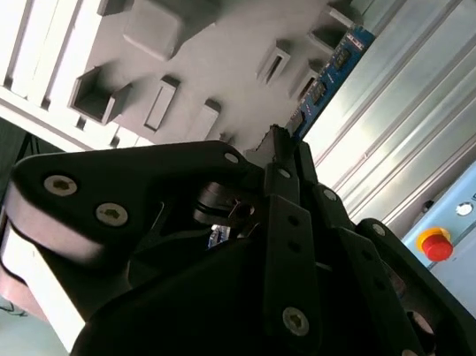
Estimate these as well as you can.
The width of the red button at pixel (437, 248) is 3.0 cm.
